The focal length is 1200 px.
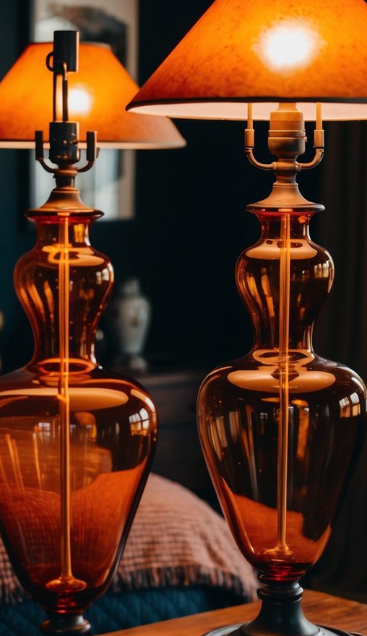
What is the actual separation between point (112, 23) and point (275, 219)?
3.61 m

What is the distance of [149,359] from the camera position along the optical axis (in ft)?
16.7

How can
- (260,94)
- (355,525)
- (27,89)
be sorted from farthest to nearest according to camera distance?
(355,525) > (27,89) > (260,94)

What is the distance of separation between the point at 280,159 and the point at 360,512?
2906 millimetres

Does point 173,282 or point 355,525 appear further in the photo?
point 173,282

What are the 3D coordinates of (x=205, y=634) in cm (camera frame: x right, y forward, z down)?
(3, 174, 46)

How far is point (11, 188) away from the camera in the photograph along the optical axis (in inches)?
191

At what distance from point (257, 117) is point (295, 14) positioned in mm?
513

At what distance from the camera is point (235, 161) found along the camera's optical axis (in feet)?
17.0

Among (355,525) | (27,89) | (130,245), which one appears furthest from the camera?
(130,245)

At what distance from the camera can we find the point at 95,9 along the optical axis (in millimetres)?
4989

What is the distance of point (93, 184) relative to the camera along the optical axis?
16.6 ft

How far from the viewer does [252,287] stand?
5.41 ft

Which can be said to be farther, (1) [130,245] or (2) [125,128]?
(1) [130,245]

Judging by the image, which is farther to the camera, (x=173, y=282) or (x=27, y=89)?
(x=173, y=282)

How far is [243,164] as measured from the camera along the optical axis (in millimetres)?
5136

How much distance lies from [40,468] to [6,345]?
3.50 meters

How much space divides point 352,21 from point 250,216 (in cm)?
360

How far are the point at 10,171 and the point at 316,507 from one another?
136 inches

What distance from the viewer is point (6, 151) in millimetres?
4813

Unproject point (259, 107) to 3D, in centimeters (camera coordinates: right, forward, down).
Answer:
(12, 196, -34)

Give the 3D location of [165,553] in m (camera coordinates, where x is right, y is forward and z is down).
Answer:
(-0.04, 2.60, 0.51)

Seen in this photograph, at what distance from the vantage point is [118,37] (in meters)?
5.08
